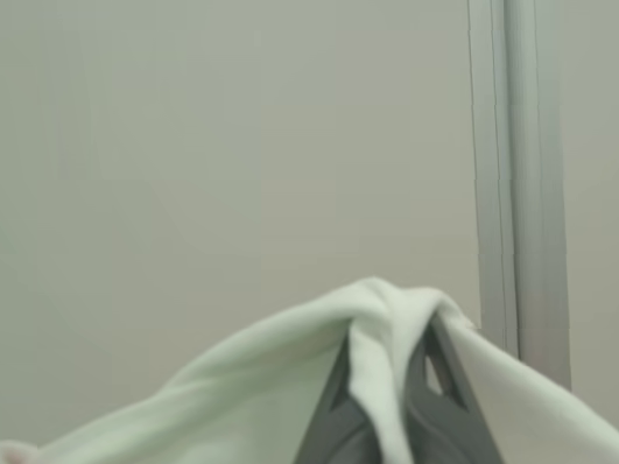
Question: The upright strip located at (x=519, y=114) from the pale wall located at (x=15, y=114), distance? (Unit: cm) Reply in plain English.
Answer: The Euclidean distance from the upright strip located at (x=519, y=114) to the pale wall located at (x=15, y=114) measures 32.3 centimeters.

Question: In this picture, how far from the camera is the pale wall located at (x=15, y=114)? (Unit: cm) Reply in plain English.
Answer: The pale wall located at (x=15, y=114) appears at a camera distance of 37.1 centimeters.

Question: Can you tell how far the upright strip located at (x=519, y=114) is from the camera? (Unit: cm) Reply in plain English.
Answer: Along the camera's viewing axis, the upright strip located at (x=519, y=114) is 40.1 centimeters out.

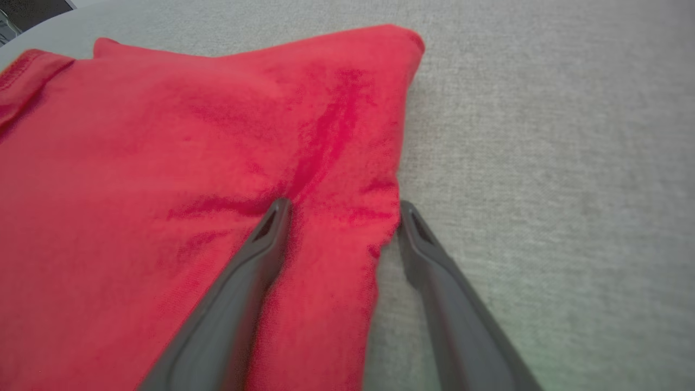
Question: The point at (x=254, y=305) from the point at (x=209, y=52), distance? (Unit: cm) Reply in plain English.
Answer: The Euclidean distance from the point at (x=254, y=305) to the point at (x=209, y=52) measures 17.5 centimeters.

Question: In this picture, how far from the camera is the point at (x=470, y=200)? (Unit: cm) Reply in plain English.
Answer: The point at (x=470, y=200) appears at a camera distance of 9.4 centimeters.

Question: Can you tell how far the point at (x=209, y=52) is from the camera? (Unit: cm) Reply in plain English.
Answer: Along the camera's viewing axis, the point at (x=209, y=52) is 17.6 centimeters out.

